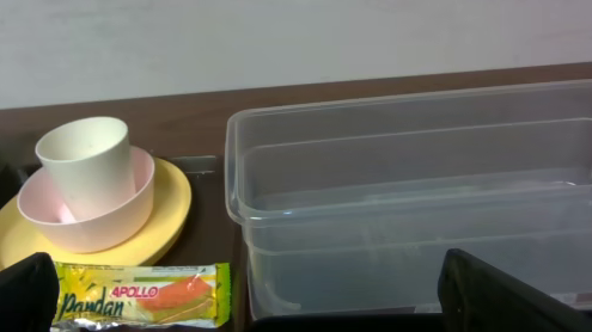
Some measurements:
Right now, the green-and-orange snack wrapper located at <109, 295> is 209 mm from the gripper tips.
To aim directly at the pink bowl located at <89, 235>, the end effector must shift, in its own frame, down.
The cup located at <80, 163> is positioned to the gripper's left.
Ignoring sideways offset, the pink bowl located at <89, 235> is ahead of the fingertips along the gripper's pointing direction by 182 mm.
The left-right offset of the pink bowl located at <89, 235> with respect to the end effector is 124 mm to the left.
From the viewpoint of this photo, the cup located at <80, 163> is 295 mm away.
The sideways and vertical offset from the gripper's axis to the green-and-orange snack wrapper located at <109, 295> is 92 mm to the left and 137 mm down.
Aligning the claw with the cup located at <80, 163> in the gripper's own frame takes 123 mm to the left and 65 mm down.
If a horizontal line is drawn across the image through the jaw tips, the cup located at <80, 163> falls above it.
